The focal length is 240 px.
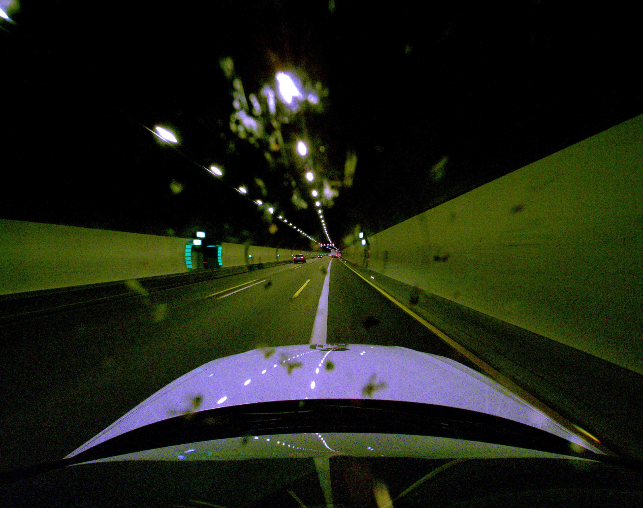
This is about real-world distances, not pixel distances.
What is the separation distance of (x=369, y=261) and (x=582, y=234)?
1953cm

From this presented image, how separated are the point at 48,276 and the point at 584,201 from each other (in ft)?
59.5

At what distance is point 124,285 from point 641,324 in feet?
41.4

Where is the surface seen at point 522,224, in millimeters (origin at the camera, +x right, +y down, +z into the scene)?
(3867, -554, 4727)

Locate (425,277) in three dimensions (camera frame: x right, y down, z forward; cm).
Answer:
(381, 96, 919)

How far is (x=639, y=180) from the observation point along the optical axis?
2.90 meters

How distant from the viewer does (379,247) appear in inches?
742

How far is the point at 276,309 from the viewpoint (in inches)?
254

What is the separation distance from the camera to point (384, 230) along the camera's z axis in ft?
52.8

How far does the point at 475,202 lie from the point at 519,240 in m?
1.62

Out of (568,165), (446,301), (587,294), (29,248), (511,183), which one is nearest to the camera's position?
(587,294)

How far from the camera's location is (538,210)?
14.3ft

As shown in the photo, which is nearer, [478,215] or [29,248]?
[478,215]

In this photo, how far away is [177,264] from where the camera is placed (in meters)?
20.3

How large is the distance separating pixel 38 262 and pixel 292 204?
23968 mm

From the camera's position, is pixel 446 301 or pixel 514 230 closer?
pixel 514 230

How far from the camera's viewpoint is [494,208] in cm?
547

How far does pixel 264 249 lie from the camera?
46.3 meters

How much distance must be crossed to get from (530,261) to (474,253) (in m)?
1.83

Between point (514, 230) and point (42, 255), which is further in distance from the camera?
point (42, 255)

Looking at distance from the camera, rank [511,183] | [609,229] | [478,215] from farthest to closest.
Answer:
[478,215] > [511,183] > [609,229]

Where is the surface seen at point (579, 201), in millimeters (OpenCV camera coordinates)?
(3817, -764, 3623)

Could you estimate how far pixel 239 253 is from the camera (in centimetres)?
3396
